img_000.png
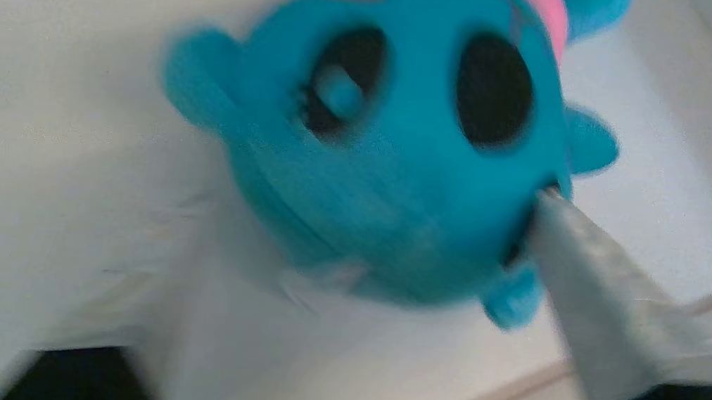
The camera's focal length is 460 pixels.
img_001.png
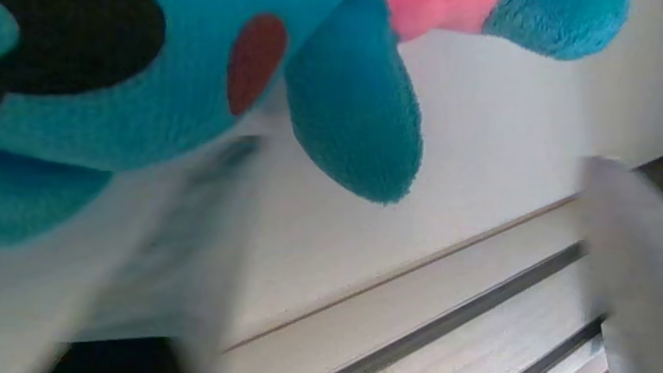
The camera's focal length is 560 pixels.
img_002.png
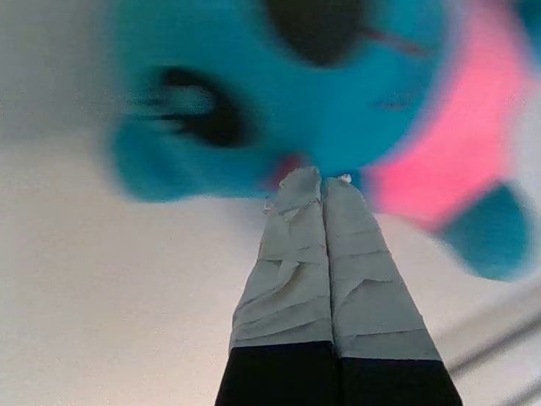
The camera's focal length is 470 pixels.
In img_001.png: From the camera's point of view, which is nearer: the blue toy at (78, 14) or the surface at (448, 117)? the blue toy at (78, 14)
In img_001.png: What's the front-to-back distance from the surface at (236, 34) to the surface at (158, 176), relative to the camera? 2.6 inches
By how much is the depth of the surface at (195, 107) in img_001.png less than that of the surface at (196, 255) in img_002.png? 4.5 inches
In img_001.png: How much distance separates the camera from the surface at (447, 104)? 8.3 inches
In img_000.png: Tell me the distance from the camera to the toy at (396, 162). 5.4 inches
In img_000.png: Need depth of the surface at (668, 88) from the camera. 12.0 inches
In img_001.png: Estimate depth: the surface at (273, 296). 6.9 inches
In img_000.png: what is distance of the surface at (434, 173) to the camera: 5.3 inches
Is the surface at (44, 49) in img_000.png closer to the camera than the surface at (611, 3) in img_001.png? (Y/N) N
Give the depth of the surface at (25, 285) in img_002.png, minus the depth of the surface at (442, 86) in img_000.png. 1.7 inches
